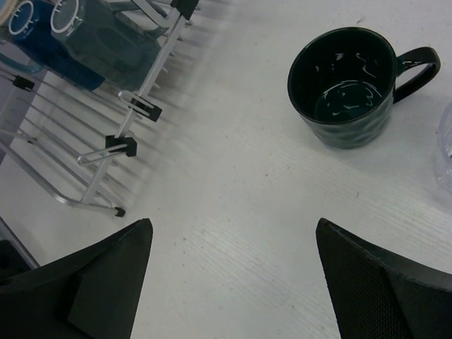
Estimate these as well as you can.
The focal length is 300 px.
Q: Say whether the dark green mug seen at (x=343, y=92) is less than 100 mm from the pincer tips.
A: nope
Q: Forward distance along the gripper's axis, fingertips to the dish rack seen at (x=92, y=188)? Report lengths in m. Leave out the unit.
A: 0.156
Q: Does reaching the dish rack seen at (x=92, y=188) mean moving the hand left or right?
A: left
